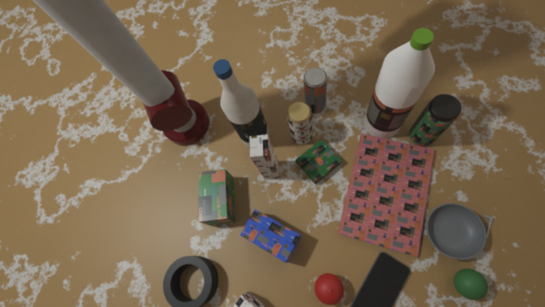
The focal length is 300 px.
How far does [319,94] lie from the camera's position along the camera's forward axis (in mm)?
692

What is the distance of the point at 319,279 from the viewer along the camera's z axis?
0.613m

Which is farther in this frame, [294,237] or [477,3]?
[477,3]

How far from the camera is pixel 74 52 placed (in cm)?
98.0

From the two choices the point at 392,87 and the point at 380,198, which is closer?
the point at 392,87

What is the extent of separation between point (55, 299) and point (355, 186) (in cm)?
77.0

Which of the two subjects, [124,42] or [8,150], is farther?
[8,150]

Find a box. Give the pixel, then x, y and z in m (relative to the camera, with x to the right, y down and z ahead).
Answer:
[270, 236], at (-0.003, 0.176, 0.636)

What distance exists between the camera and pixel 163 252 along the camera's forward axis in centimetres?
71.9

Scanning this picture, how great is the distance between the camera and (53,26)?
103.5 centimetres

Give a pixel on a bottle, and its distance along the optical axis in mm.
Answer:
[400, 84], 522 mm

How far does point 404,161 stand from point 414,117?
0.409 feet

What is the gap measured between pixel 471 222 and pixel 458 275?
12.0 centimetres

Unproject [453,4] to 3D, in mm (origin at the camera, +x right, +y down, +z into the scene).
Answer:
(508, -418, 837)

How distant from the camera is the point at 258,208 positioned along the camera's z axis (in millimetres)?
722

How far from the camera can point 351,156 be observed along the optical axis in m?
0.733

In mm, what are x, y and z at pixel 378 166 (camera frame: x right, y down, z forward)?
(251, 31, 704)

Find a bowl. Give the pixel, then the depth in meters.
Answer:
(455,231), 0.642 meters

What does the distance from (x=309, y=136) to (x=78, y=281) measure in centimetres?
66.5

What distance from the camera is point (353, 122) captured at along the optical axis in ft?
2.499
